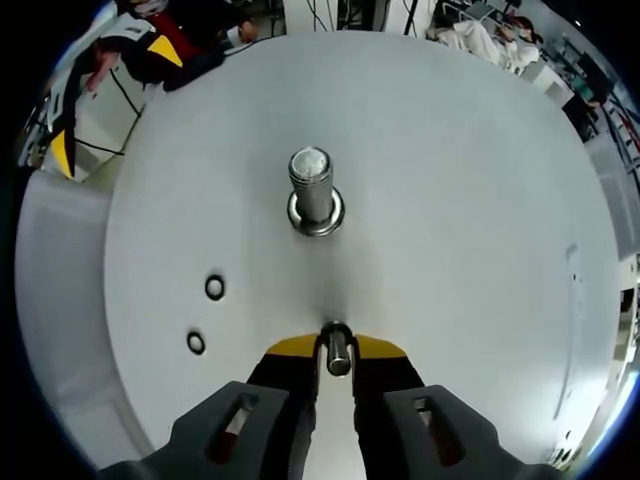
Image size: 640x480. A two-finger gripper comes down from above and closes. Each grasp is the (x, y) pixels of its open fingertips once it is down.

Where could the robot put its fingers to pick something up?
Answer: [[277, 199], [352, 192]]

